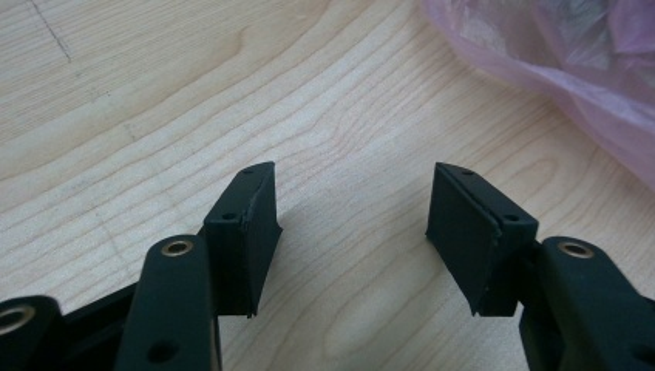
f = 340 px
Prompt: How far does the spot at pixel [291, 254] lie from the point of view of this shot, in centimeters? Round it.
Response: 10 cm from the camera.

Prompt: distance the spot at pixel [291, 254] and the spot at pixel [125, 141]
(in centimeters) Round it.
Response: I'd say 8 cm.

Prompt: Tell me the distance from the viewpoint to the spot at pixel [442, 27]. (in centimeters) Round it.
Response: Somewhere near 15 cm.

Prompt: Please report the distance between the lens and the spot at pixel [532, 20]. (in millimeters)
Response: The spot at pixel [532, 20] sits about 148 mm away.

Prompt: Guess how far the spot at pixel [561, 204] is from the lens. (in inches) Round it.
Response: Its depth is about 4 in.

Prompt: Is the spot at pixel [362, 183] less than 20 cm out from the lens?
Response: Yes.

